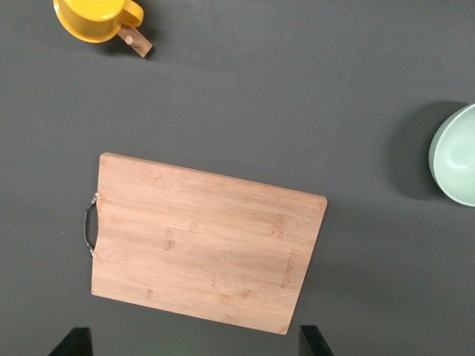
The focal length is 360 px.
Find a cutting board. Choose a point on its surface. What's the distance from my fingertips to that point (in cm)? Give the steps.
Where the fingertips would meet: at (196, 349), depth ≈ 16.4 cm
Cutting board: at (199, 244), depth ≈ 53.6 cm
Forward = object depth − fingertip depth = 53.6 − 16.4 = 37.2 cm
Right of the fingertips ≈ -1.9 cm
Down from the fingertips ≈ -1.9 cm
Distance = √(forward² + right² + down²) = √(37.2² + (-1.9)² + (-1.9)²) = 37.3 cm
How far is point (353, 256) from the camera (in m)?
0.536
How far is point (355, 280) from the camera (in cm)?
54.8
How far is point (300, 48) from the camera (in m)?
0.450
